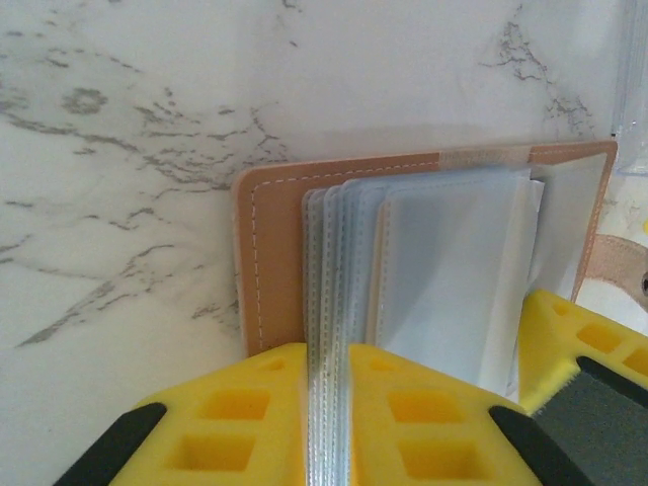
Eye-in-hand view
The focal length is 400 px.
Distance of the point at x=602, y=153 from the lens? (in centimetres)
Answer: Close to 15.8 centimetres.
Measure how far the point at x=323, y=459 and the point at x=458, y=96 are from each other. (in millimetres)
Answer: The distance is about 105 millimetres.
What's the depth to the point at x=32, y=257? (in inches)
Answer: Looks like 2.5 inches.
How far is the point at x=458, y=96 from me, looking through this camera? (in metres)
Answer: Somewhere near 0.108 metres.
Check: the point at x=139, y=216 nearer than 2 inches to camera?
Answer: No.
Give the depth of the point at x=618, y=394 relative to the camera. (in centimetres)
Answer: It's about 9.9 centimetres away.
